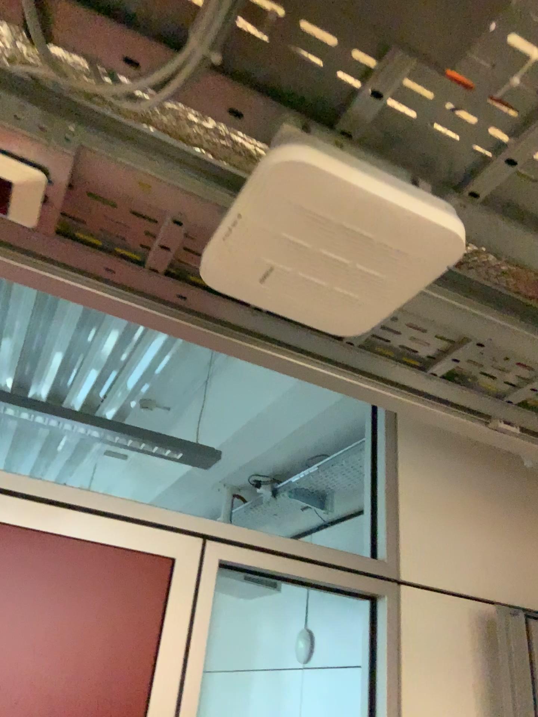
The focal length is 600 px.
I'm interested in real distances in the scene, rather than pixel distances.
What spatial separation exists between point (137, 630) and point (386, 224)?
2.92 ft

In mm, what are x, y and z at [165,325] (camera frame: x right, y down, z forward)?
(-150, -38, 875)

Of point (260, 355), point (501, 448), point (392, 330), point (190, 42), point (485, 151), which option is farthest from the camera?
point (501, 448)

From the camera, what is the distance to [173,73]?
0.53 metres

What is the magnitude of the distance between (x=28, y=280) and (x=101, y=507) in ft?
1.74

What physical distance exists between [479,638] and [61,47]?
4.66 ft

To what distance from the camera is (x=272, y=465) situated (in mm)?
3303

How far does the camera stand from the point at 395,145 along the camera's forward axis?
586 mm

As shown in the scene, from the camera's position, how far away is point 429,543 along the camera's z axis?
1.45 m

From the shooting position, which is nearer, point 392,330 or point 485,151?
point 485,151

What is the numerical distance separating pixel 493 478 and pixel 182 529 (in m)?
0.89

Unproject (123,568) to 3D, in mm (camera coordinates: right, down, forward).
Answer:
(-271, 407, 1121)

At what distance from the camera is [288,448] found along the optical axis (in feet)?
9.97

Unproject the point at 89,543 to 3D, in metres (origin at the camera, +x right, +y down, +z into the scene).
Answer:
(-0.33, 0.36, 1.12)

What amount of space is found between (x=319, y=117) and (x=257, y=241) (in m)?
0.13

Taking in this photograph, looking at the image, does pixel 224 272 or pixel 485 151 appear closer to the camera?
pixel 485 151

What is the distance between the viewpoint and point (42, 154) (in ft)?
2.04

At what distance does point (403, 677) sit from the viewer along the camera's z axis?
4.14 ft

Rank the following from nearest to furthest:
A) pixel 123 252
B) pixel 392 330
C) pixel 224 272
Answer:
1. pixel 224 272
2. pixel 123 252
3. pixel 392 330

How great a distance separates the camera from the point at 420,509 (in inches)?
58.4

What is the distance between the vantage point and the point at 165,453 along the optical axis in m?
2.33

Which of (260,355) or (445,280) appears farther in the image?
(260,355)

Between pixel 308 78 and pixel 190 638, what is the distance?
3.23 feet
